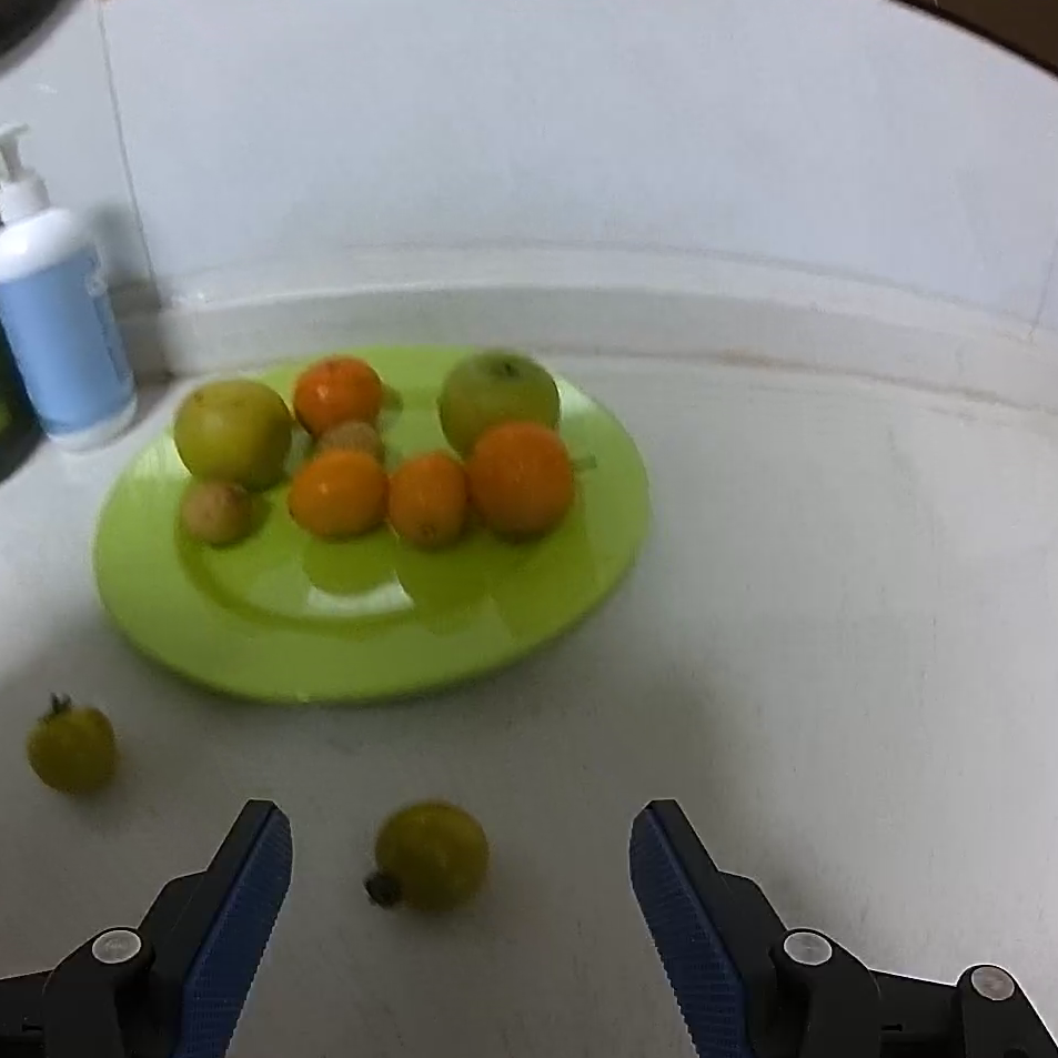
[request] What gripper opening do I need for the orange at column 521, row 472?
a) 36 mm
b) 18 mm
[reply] a
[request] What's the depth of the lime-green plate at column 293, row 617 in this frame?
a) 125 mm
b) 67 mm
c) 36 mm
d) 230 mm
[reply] d
